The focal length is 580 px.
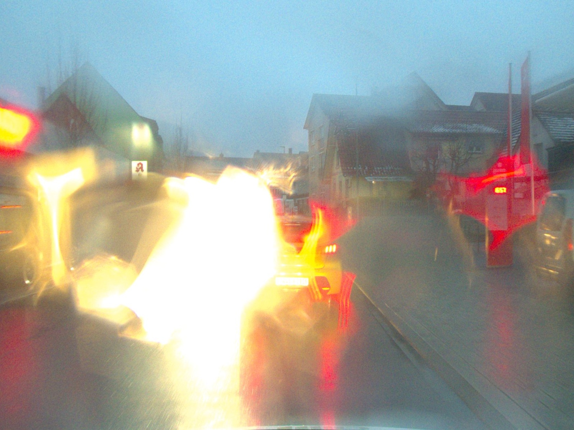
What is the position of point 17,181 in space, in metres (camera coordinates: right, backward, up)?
(-9.76, -21.07, 1.17)

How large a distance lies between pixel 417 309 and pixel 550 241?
3.30 meters

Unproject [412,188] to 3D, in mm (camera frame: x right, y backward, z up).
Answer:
(9230, -42638, 1892)

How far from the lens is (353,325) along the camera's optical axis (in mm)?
8212

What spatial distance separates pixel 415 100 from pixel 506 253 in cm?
4210

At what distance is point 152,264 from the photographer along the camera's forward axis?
24557 mm

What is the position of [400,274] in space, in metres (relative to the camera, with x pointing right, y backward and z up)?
(2.66, -13.57, -1.32)

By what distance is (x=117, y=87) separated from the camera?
50179 mm

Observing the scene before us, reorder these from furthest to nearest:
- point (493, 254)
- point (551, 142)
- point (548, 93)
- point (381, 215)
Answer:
1. point (551, 142)
2. point (381, 215)
3. point (548, 93)
4. point (493, 254)

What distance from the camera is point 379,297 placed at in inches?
396

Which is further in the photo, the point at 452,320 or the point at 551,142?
the point at 551,142

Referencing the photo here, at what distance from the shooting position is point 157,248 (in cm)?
2463

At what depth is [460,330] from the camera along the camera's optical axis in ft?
23.6

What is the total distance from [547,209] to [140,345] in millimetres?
7971

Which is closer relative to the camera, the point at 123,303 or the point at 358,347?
the point at 358,347

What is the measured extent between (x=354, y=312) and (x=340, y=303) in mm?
242

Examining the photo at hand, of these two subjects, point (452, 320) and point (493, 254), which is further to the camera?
point (493, 254)

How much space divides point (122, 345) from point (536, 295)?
6.81m

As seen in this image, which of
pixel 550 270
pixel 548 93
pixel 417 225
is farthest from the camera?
pixel 417 225

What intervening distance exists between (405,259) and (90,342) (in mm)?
11749

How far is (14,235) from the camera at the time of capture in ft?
38.8

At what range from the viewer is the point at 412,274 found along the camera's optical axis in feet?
43.8

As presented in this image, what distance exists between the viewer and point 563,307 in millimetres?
8511
